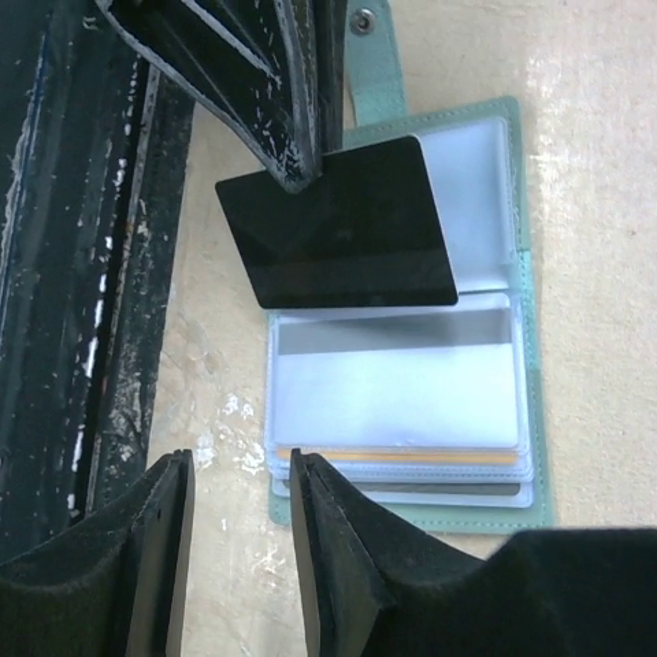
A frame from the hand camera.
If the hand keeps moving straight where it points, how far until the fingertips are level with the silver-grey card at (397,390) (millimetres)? roughly 62 mm
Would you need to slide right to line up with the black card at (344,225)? yes
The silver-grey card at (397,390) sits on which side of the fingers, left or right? right
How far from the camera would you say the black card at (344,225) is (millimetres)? roughly 194 mm
